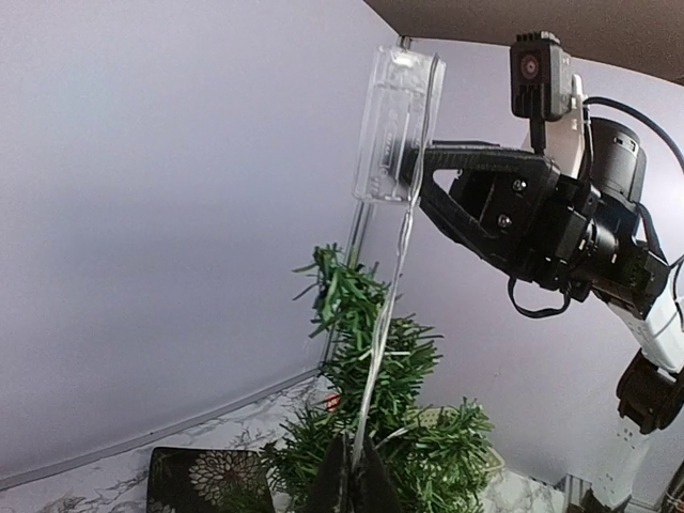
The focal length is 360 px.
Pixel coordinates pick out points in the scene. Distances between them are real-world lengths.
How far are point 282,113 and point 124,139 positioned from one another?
12.06 inches

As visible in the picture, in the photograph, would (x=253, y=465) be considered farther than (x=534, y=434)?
No

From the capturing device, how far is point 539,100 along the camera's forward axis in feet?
0.580

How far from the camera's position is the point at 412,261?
880 millimetres

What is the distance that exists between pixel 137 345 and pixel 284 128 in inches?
18.63

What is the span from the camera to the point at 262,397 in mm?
787

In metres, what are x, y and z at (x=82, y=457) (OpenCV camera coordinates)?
(-0.455, 0.332, 0.438)

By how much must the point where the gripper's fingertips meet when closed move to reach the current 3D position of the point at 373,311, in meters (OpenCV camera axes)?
(0.009, -0.033, 0.055)

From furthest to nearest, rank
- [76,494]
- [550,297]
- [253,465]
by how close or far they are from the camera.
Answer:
[550,297] > [253,465] > [76,494]

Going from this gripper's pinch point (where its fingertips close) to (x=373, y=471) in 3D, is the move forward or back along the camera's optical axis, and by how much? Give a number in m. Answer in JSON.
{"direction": "back", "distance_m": 0.022}

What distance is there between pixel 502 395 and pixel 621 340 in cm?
30.5

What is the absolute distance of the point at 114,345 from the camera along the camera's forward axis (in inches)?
19.09

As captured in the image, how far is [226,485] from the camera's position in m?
0.491

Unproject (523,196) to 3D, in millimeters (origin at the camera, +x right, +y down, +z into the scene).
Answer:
(92, -36, 174)

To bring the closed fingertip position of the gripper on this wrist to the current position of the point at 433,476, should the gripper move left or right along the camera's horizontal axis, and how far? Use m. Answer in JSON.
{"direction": "right", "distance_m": 0.038}

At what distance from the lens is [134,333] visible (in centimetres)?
51.1

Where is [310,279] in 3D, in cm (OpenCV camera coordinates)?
(-9.2, 3.8, 86.1)

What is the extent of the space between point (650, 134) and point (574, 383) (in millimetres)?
569

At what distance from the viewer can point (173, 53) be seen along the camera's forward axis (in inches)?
16.57

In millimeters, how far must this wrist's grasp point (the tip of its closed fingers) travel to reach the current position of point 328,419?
78

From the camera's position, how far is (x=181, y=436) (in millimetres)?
582

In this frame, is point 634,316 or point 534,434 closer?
point 634,316

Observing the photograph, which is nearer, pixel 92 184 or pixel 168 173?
pixel 92 184

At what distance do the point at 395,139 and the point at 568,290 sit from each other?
7.63 inches

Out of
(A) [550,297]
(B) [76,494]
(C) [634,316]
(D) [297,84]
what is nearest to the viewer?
(C) [634,316]

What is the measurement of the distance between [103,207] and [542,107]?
0.515m

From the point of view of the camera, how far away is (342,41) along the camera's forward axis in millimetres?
681
